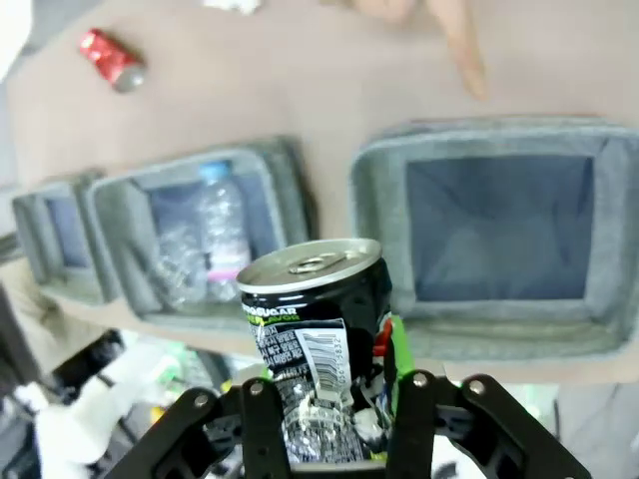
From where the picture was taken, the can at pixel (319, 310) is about 108 mm away.
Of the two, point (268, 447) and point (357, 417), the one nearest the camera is point (268, 447).
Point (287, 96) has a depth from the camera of 383 mm.
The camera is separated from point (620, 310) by 287 mm.
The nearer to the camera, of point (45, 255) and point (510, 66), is point (510, 66).
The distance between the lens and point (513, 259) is 353 mm.
